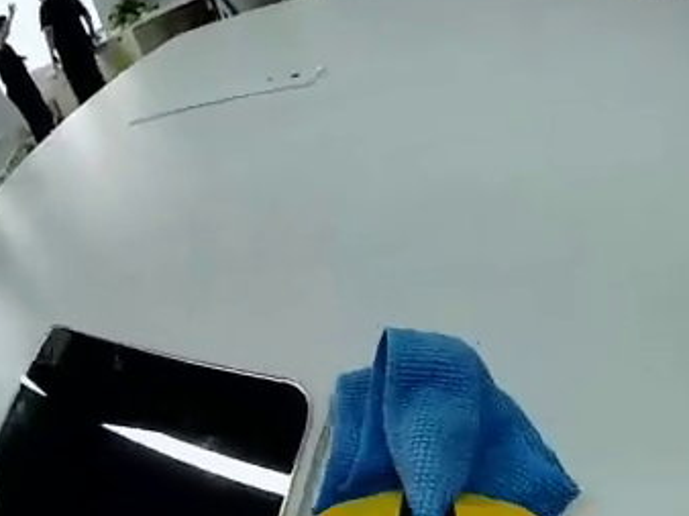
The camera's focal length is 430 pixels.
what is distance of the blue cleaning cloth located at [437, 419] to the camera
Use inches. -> It's about 3.9 inches away.
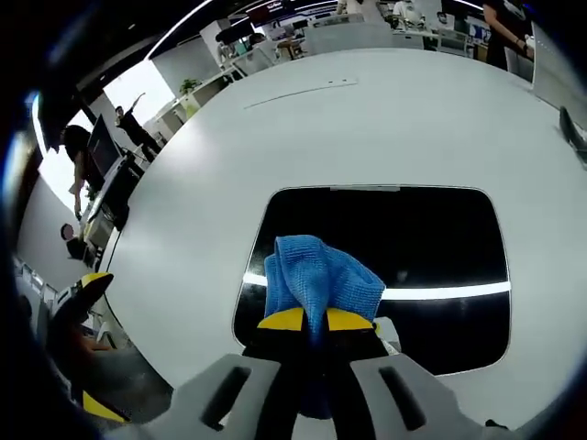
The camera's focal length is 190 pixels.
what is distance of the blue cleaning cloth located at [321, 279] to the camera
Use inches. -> It's about 4.2 inches away.
